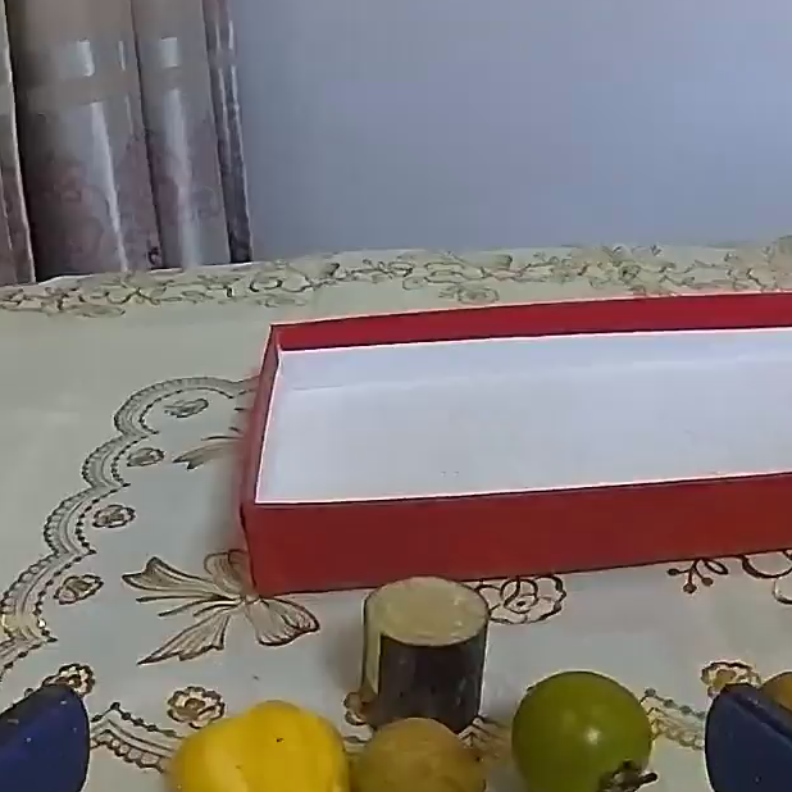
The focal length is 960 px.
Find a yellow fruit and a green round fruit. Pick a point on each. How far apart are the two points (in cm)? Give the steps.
Yellow fruit: pixel (264, 784), depth ≈ 21.8 cm
Green round fruit: pixel (582, 740), depth ≈ 22.1 cm
Offset in the image plane ≈ 7.7 cm
Depth offset = 22.1 - 21.8 = 0.3 cm
Total distance = sqrt(offset in the image plane^2 + depth offset^2) = sqrt(7.7^2 + 0.3^2) = 7.7 cm
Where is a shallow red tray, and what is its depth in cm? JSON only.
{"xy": [640, 520], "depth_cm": 31.4}
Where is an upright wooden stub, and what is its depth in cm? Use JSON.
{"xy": [424, 652], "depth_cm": 24.6}
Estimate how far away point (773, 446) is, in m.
0.399
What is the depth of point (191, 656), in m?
0.294
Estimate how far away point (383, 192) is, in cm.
134.2
